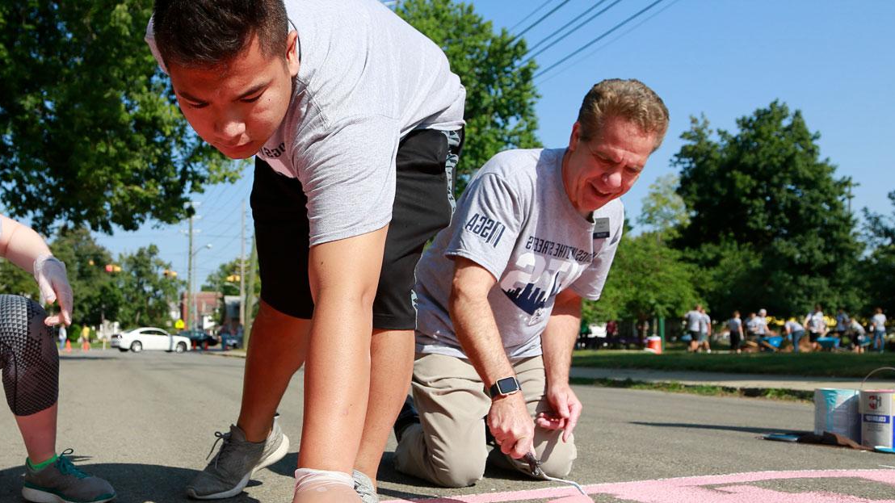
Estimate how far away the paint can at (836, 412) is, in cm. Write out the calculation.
Opposite edges: (847, 388), (847, 439)
Actual size ≈ 27.6 cm
Apparent size = 439 - 388 = 51 px
Focal length ≈ 870 px
Distance = focal length * actual size / apparent size = 870 * 27.6 / 51 = 470.8 cm
